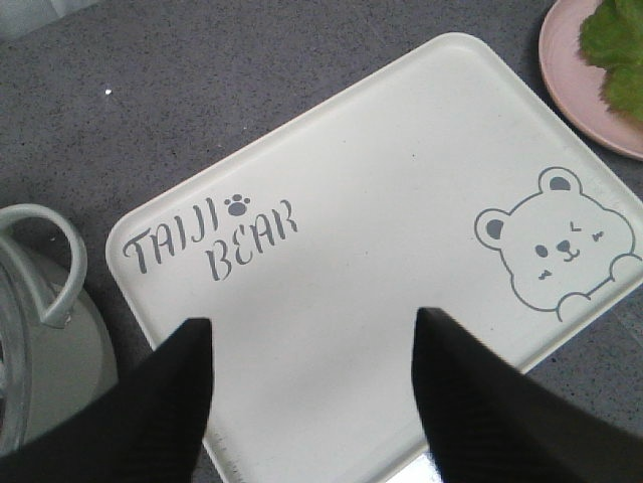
If the photo were mistakenly rotated 180 degrees and then flipped top-to-bottom, which side of centre would the tray at pixel x=434, y=186 be on, right or left?
a) right
b) left
=> b
Assuming x increases rightward, does the tray at pixel x=434, y=186 have a larger x-coordinate than the image's centre pixel?
a) no
b) yes
=> b
If the arm reached for the image centre instead of the pink plate at pixel x=573, y=81, which way would it be off from the pink plate at pixel x=573, y=81, left or right?
a) left
b) right
=> a
